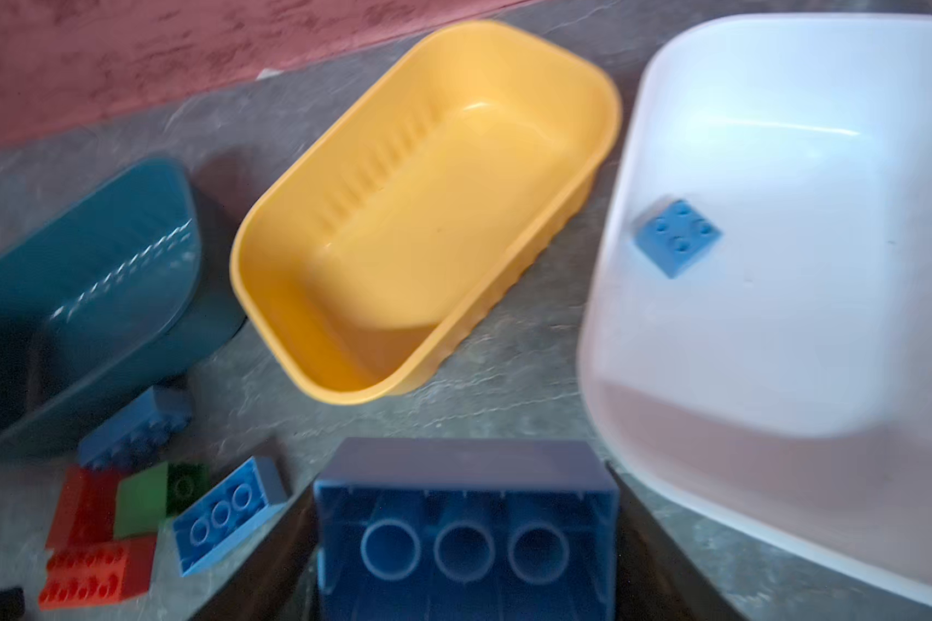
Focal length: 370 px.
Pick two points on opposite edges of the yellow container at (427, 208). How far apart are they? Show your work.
Physical size: about 24.5 cm
Edge pixels: (278, 362), (561, 47)
Apparent size = sqrt((561 - 278)^2 + (362 - 47)^2) = 423 px
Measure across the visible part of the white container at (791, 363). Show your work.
Physical size: about 24.5 cm
Edge pixels: (783, 14), (783, 549)
Apparent size = 549 - 14 = 535 px
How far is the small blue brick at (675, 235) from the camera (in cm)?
20.1
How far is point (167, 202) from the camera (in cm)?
33.2
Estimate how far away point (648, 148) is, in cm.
24.9
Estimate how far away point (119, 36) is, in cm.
40.7
